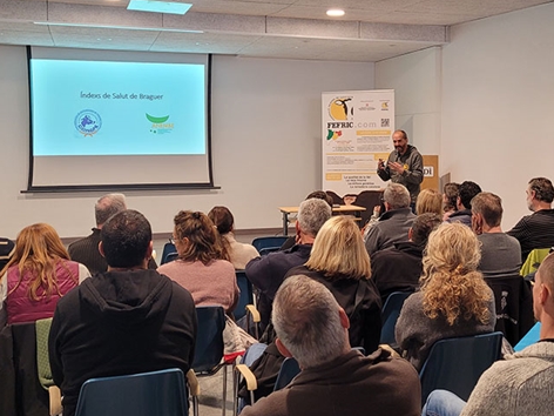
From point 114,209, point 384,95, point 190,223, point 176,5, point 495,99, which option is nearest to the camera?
point 190,223

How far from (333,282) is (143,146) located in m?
7.77

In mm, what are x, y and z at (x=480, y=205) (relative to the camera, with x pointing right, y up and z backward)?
(1197, 17, -3939)

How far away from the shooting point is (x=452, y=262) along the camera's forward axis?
285 cm

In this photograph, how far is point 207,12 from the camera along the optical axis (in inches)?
318

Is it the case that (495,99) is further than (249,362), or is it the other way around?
(495,99)

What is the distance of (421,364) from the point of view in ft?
9.01

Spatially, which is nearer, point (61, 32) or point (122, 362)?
point (122, 362)

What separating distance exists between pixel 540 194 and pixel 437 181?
423 cm

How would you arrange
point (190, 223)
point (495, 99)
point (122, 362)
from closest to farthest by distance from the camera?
point (122, 362) → point (190, 223) → point (495, 99)

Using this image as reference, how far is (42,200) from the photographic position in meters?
10.1

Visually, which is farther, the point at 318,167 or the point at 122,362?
the point at 318,167

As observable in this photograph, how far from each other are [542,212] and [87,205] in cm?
724

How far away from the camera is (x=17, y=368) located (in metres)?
2.69

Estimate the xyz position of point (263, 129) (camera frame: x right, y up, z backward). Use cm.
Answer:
(-21, 124, -1095)

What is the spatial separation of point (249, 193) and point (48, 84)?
130 inches

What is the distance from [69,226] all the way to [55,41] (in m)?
2.64

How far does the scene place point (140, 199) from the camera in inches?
414

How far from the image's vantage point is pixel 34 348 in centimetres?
271

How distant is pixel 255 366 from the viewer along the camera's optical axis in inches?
113

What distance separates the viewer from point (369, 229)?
16.8 ft

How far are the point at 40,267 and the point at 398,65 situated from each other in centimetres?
817

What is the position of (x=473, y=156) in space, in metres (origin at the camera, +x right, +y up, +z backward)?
(2.51, 0.65, -8.57)
